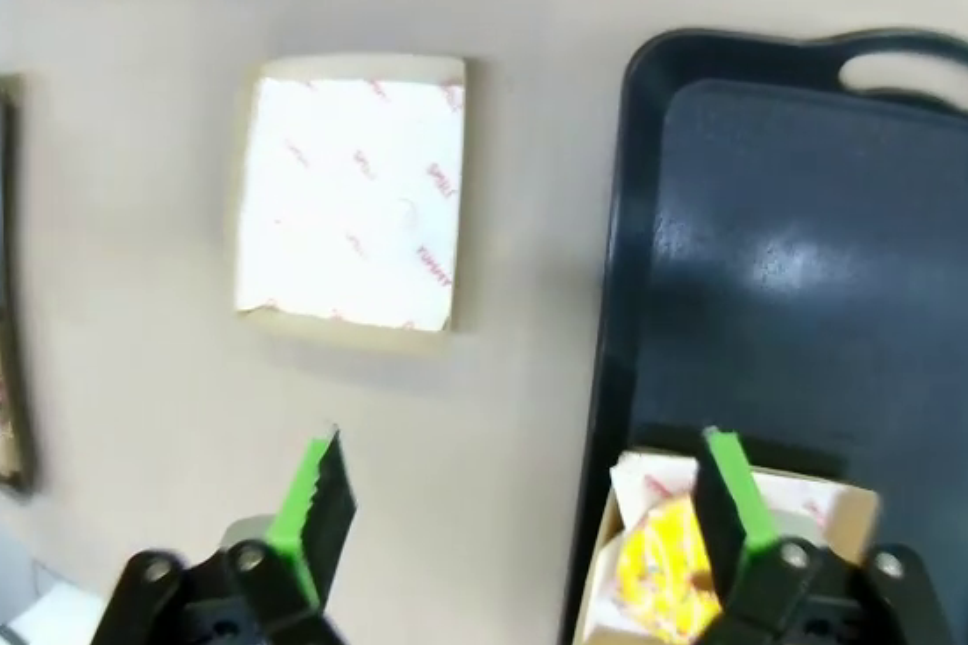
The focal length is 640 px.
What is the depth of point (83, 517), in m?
0.46
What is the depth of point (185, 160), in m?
0.37
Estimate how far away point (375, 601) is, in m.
0.39
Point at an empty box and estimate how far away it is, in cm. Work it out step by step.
Location: (352, 195)
Edge pixels: (336, 342), (354, 53)
Size in the image = √((354 - 336)² + (342 - 53)²) = 290 px
True size ≈ 16.4 cm
Distance = focal length · true size / size in the image = 640 · 16.4 / 290 = 36.2 cm
